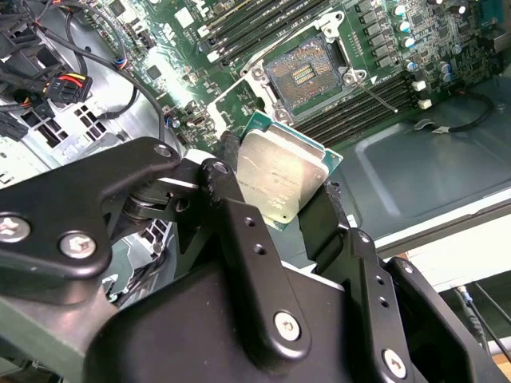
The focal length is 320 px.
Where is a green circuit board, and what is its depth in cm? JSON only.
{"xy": [196, 80], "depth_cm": 30.1}
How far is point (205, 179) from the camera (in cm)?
10.5
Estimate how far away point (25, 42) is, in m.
0.23
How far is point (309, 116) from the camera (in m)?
0.32
